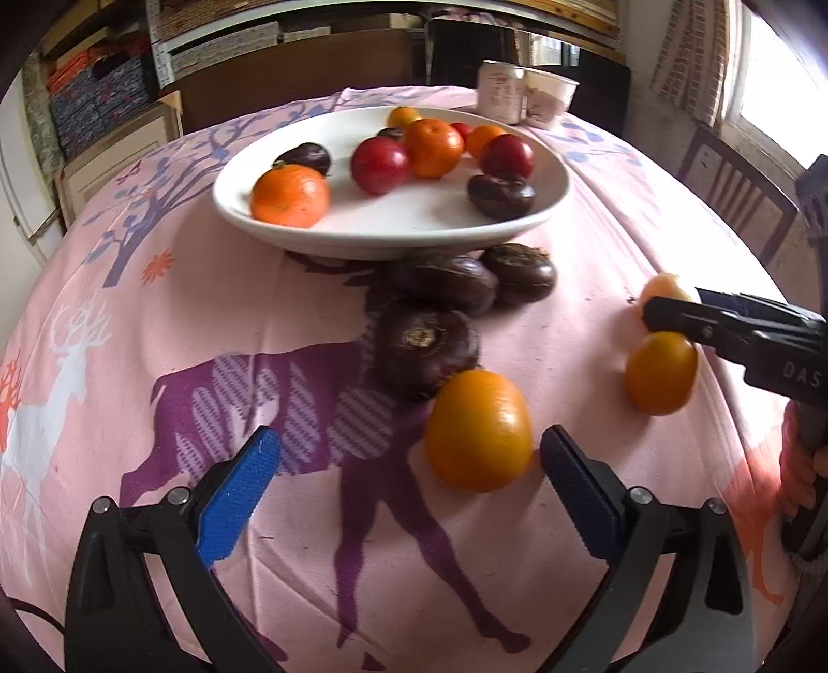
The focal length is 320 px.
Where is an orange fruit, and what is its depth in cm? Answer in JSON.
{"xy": [478, 430], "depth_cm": 8.9}
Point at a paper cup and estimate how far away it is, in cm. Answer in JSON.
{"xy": [550, 92], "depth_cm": 28.8}
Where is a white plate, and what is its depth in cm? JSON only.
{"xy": [424, 214], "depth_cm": 18.5}
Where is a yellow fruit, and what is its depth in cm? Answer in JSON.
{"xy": [403, 115], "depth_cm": 23.5}
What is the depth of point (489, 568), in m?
0.086
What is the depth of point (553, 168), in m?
0.195
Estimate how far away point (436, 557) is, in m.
0.090
